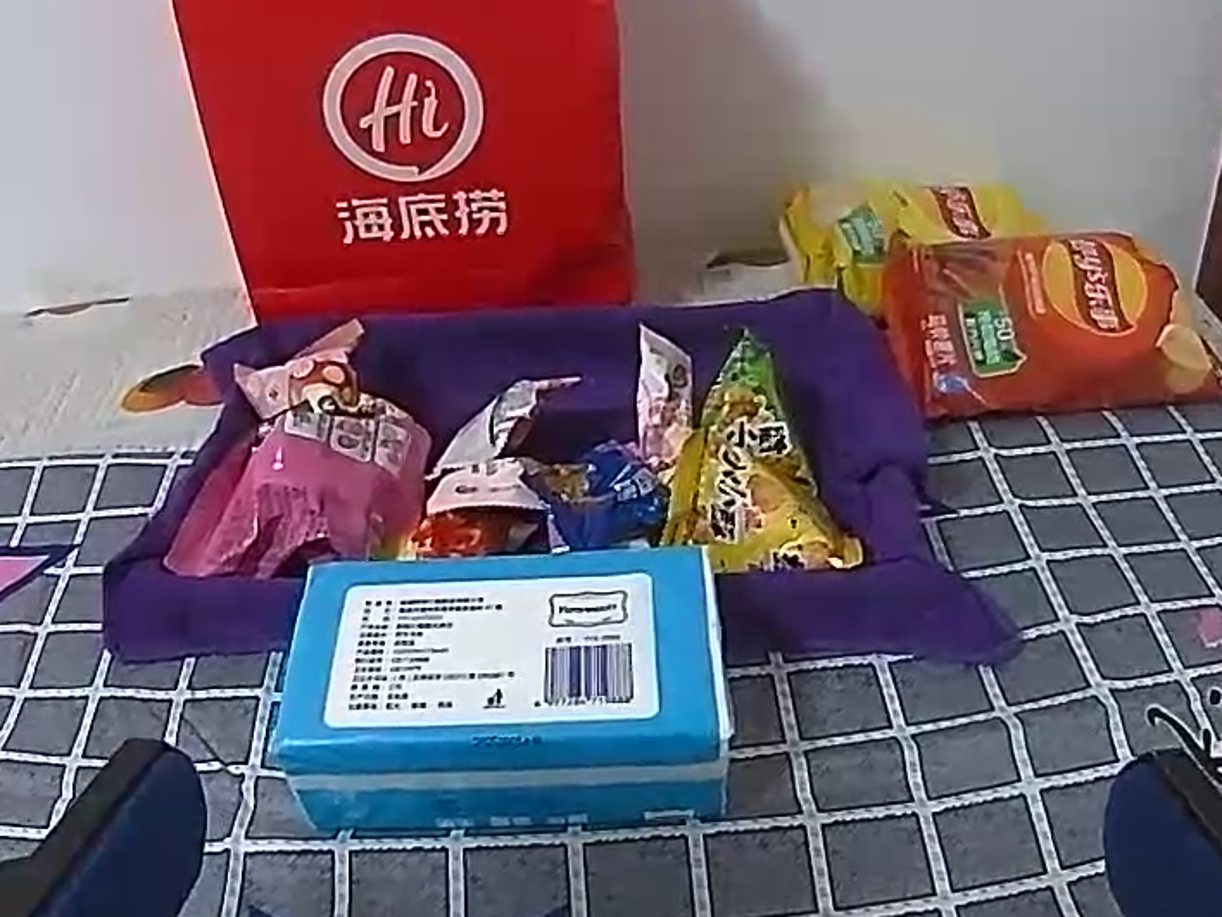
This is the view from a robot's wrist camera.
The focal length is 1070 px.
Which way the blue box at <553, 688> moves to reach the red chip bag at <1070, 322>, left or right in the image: right.
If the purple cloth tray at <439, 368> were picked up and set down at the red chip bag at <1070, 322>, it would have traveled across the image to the right.
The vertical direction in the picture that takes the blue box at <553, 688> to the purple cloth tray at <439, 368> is up.
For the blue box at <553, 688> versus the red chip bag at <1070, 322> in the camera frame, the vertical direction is down.
